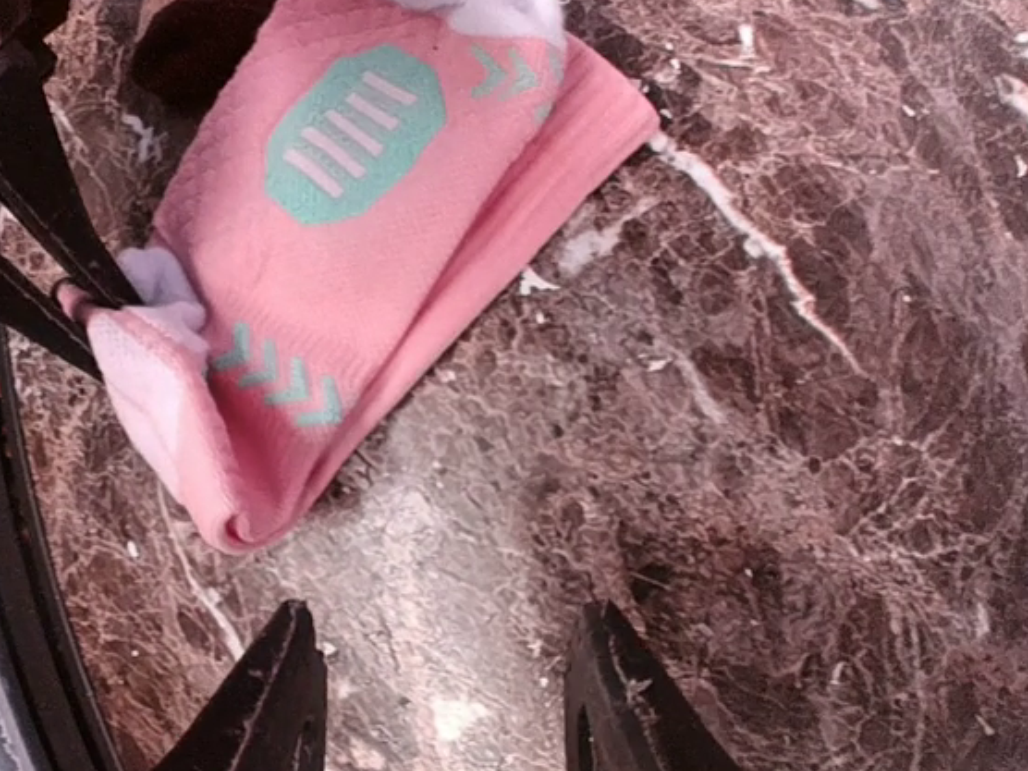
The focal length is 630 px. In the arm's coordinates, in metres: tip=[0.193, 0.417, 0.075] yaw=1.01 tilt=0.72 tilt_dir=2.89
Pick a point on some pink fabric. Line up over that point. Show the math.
Pink fabric: at (315, 318)
Where the gripper would land: (523, 564)
Error right in the image ≈ -0.045 m
Error up in the image ≈ 0.056 m
Image right, in the arm's axes = (cos(yaw), sin(yaw)) = (cos(1.01), sin(1.01)) = (0.532, 0.847)
Image up, in the arm's axes = (-sin(yaw), cos(yaw)) = (-0.847, 0.532)
Move = error right × image right + error up × image up = -0.045 × (0.532, 0.847) + 0.056 × (-0.847, 0.532) = (-0.071, -0.008) m
New position = tip + move = (0.193, 0.417) + (-0.071, -0.008) = (0.122, 0.409) m
Distance to move = √((-0.071)² + (-0.008)²) = 0.071 m
Lined up before the move (within 0.02 m)? 0.071 ≥ 0.02, so no
